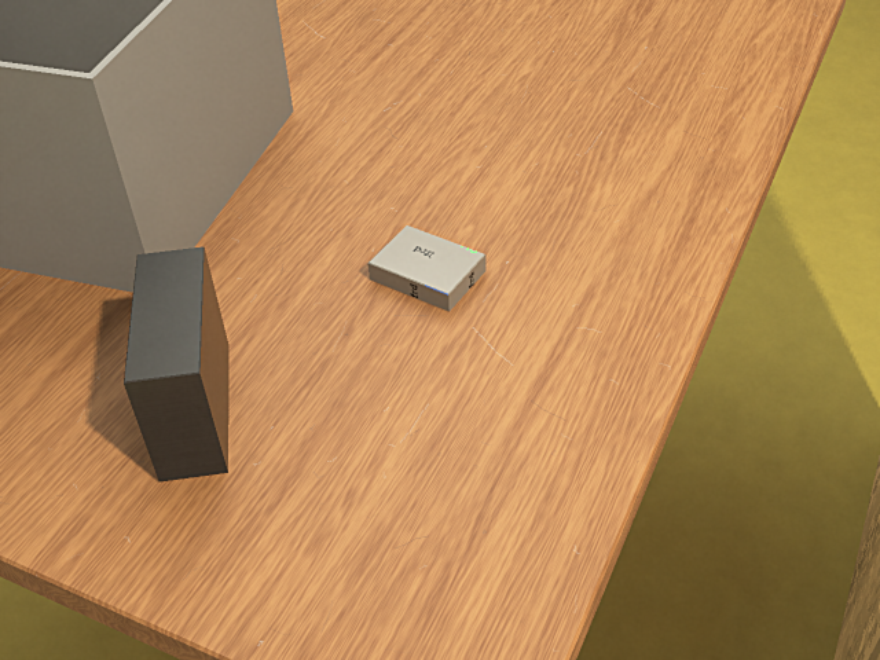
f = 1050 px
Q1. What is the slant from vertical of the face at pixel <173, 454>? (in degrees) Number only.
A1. 0

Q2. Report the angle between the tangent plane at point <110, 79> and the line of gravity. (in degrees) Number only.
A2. 0

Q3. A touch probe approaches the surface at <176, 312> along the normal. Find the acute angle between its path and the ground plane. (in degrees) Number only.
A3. 90

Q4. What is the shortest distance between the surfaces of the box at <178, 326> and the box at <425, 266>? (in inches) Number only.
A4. 5

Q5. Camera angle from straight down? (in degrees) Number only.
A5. 46

